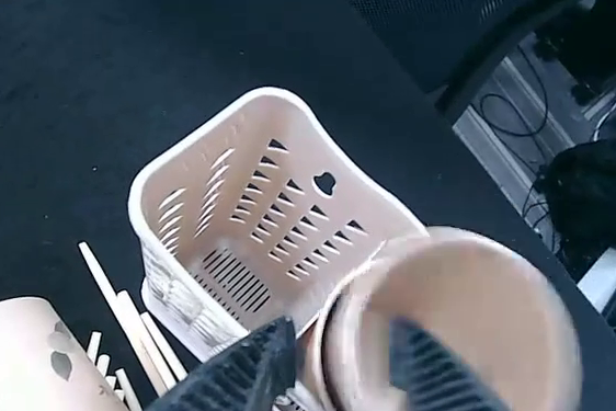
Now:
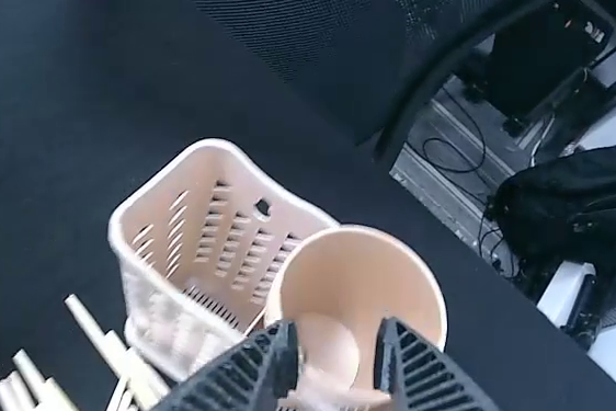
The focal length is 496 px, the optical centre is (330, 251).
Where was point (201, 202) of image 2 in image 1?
[248, 160]
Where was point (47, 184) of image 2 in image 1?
[69, 105]
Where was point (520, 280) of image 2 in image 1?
[559, 259]
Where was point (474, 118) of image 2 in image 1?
[541, 78]
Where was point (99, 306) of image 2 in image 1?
[115, 257]
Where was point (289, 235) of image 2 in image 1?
[353, 222]
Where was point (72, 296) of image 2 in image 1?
[84, 244]
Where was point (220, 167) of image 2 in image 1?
[280, 124]
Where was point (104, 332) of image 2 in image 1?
[116, 292]
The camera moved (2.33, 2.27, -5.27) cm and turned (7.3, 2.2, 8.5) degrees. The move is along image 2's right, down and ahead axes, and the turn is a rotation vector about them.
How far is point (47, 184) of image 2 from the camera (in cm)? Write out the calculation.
Match in image 1: (69, 105)
Lens distortion: small
Corrected for the turn = (69, 105) rotated by (-7.3, -2.2, -8.5) degrees = (37, 210)
Disparity in y = 210 - 184 = 26 px
Pixels from centre = 210 - 251 = -41 px
Depth = (focal length * move down - pixels from centre * move ahead) / disparity = (496 * 2.27 - (-41) * (-5.27)) / 26 = (1125.92 - 216.07) / 26 = 909.85 / 26 = 35.0 cm
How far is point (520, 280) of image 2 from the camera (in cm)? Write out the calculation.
Match in image 1: (559, 259)
Lens distortion: small
Corrected for the turn = (559, 259) rotated by (-7.3, -2.2, -8.5) degrees = (541, 289)
Disparity in x = 541 - 520 = 21 px
Pixels from centre = 541 - 330 = 211 px
Depth = (focal length * move right - pixels from centre * move ahead) / disparity = (496 * 2.33 - 211 * (-5.27)) / 21 = (1155.68 - (-1111.97)) / 21 = 2267.65 / 21 = 108.0 cm
